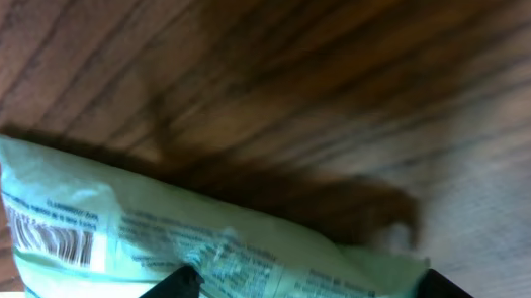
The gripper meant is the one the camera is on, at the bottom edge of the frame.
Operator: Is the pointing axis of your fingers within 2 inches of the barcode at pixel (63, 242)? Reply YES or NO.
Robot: NO
